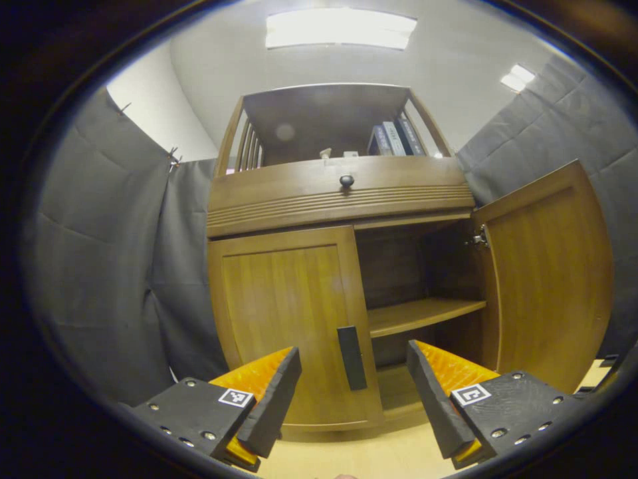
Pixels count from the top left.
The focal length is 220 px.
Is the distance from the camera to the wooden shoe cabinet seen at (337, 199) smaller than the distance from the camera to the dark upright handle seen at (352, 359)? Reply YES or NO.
NO
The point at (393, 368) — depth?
24.4 inches
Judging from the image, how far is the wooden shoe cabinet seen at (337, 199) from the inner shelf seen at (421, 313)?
13.9 inches
